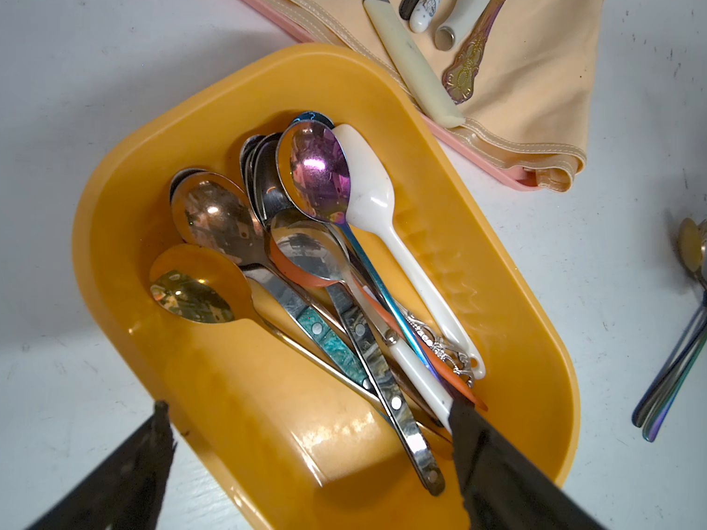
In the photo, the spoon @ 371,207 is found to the right of the gripper.
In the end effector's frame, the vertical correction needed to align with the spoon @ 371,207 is 2.1 cm up.
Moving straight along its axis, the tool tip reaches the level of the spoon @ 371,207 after 11.8 cm.
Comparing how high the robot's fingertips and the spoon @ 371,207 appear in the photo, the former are lower.
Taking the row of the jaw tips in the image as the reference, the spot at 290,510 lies below it.
